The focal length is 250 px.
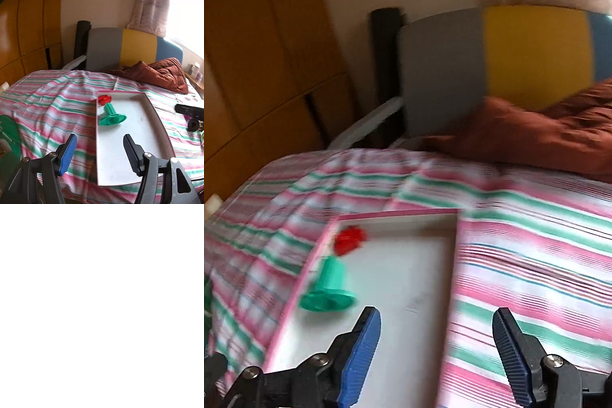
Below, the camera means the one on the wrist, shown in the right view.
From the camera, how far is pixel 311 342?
0.754 feet

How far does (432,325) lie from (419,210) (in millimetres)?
145

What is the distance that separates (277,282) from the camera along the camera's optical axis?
32.7cm

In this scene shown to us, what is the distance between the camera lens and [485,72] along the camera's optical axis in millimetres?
780

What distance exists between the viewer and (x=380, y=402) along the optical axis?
0.16 m

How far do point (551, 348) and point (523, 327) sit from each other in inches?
1.36

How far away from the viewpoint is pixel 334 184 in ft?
1.61

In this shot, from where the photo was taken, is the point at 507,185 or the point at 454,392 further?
the point at 507,185

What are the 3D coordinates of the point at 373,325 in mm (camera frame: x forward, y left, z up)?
(100, 17, -54)

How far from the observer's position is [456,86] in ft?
2.83

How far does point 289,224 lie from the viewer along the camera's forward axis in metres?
0.43

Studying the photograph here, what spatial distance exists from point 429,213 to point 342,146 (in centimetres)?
55.3

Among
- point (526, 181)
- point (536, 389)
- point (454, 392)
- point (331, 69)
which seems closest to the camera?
point (536, 389)

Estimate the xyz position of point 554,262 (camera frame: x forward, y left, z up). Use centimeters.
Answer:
(23.1, -16.0, -6.0)

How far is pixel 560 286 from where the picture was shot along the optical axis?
0.682ft

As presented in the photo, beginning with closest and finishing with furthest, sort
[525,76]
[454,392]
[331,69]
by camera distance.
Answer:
1. [454,392]
2. [525,76]
3. [331,69]

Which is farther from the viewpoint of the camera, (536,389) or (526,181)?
(526,181)

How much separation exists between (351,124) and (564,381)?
4.934 ft

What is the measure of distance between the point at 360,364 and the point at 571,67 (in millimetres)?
932

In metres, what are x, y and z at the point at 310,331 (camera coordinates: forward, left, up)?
(0.241, 0.116, -0.140)

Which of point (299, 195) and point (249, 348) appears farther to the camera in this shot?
point (299, 195)

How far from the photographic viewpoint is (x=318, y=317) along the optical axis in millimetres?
254

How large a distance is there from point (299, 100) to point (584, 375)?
1.33 metres
